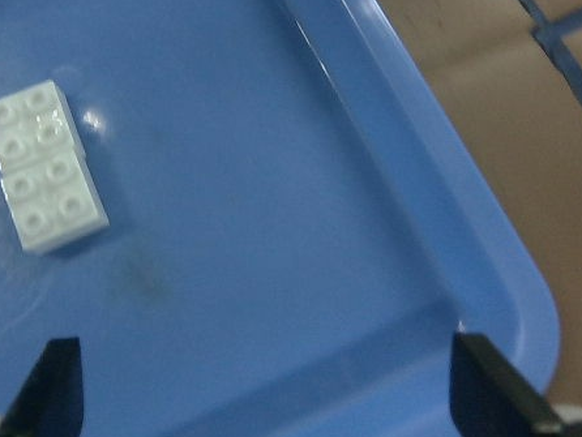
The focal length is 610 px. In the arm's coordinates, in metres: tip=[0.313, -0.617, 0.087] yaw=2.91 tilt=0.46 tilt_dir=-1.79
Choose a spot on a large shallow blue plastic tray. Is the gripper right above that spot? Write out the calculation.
Large shallow blue plastic tray: pixel (295, 255)
Spot straight below the gripper: (252, 351)
Offset right in the picture ≈ 0.019 m
Offset up in the picture ≈ 0.037 m
Picture right, in the arm's axes = (cos(yaw), sin(yaw)) = (cos(2.91), sin(2.91)) = (-0.973, 0.230)
Picture up, in the arm's axes = (-sin(yaw), cos(yaw)) = (-0.230, -0.973)
Move = offset right × picture right + offset up × picture up = 0.019 × (-0.973, 0.230) + 0.037 × (-0.230, -0.973) = (-0.027, -0.032) m
Goal = tip + move = (0.313, -0.617) + (-0.027, -0.032) = (0.286, -0.649) m
Distance to move = √((-0.027)² + (-0.032)²) = 0.042 m
Lined up (within 0.02 m)? 0.042 ≥ 0.02, so no
